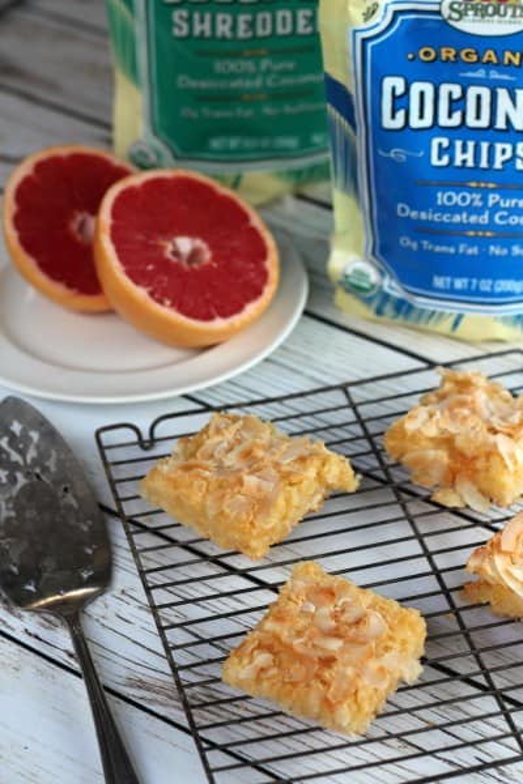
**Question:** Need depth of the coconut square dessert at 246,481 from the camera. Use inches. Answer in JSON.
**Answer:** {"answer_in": 30.2}

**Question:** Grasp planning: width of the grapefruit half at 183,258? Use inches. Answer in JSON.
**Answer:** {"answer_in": 3.6}

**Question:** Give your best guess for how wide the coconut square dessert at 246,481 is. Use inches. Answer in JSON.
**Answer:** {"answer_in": 2.3}

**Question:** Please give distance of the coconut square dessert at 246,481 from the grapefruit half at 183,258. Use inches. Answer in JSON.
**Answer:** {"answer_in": 6.3}

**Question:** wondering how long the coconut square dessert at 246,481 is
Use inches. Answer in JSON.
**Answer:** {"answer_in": 3.4}

